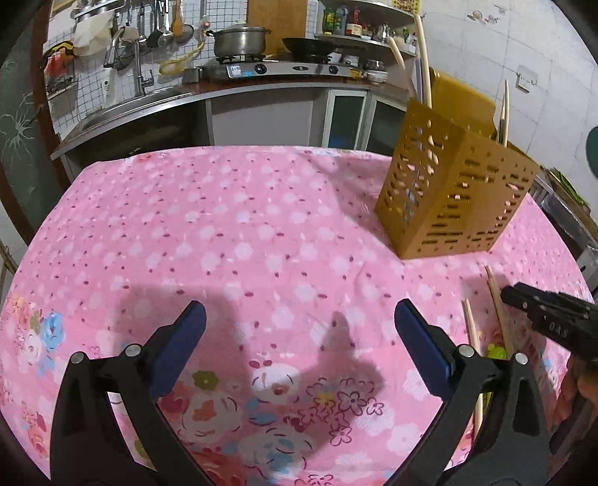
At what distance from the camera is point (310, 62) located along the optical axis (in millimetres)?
944

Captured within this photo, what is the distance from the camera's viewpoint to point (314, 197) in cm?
24.6

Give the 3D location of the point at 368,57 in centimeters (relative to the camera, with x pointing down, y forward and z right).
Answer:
(-140.0, 132.3, 53.8)

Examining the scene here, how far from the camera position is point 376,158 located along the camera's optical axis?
33.0 cm

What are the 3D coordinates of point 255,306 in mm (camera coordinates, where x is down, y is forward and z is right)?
(47, 154, -30)

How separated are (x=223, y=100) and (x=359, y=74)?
1.031 metres

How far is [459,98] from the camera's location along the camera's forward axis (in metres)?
0.153

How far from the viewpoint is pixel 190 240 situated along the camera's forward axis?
0.189m

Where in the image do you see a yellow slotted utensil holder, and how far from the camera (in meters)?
(452, 191), 0.145 meters

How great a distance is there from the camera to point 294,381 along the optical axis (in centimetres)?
12.1

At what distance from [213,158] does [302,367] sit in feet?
0.916

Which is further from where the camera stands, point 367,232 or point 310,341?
point 367,232

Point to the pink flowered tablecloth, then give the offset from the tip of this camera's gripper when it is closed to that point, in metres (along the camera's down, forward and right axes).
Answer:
(243, 243), offset (-0.030, 0.062, -0.047)

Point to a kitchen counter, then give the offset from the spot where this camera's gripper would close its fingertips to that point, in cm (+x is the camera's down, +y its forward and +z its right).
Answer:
(262, 86), offset (-62.4, 62.1, -14.2)

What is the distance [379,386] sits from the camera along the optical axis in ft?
0.395

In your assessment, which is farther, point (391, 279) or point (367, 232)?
point (367, 232)

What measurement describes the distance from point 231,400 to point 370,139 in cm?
144.0

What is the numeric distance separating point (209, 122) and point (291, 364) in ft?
2.850

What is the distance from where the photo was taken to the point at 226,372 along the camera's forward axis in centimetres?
11.9

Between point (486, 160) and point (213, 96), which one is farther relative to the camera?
point (213, 96)
